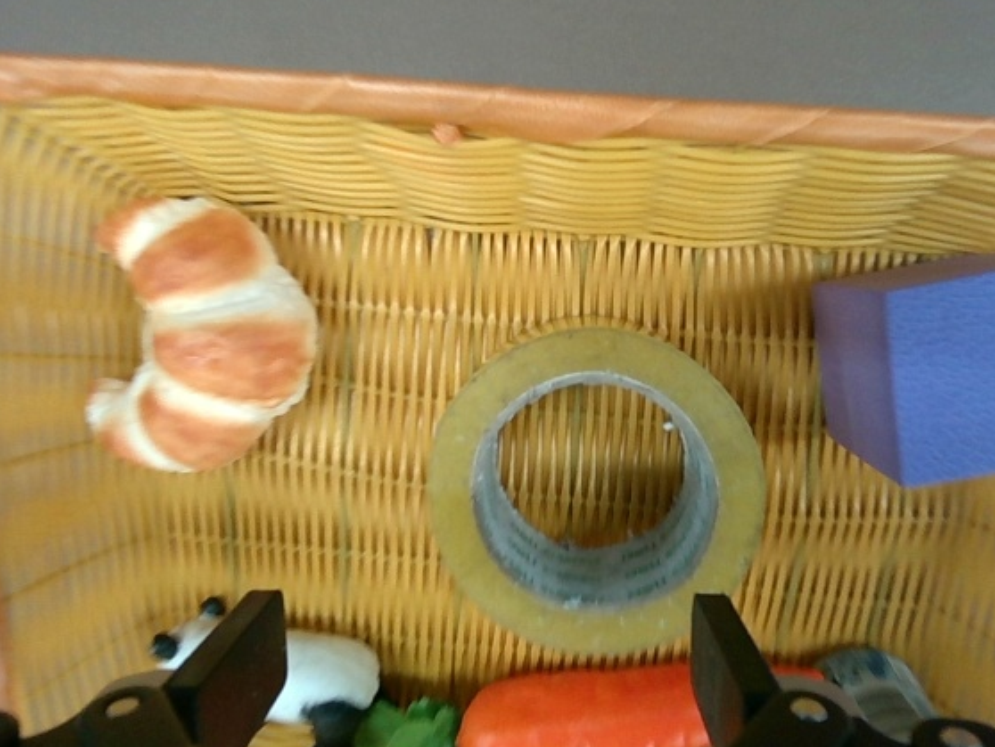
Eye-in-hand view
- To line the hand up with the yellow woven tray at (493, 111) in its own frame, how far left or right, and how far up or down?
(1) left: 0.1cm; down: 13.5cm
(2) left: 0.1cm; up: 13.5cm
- 2
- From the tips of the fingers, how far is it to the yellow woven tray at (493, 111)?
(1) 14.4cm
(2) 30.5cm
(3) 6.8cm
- 1
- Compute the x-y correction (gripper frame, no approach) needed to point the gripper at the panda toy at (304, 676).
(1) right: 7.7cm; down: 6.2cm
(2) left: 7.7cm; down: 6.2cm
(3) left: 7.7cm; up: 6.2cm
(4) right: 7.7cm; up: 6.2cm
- 2
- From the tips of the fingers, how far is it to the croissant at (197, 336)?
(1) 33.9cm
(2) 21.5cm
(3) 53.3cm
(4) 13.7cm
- 4
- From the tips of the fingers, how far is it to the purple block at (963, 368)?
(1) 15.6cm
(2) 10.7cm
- 1
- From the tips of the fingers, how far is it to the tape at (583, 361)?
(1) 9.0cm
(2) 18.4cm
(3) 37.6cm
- 1
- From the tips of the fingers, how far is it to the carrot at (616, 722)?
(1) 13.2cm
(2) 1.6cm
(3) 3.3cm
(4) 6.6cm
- 1
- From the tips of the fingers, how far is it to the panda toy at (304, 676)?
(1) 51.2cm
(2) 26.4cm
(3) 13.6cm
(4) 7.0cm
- 3
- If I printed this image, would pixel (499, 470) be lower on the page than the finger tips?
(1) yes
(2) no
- 2
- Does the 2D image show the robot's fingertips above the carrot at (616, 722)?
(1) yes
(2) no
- 1
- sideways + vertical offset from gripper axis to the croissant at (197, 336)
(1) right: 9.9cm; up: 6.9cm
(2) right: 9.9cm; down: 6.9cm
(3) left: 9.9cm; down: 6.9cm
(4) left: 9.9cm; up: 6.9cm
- 4
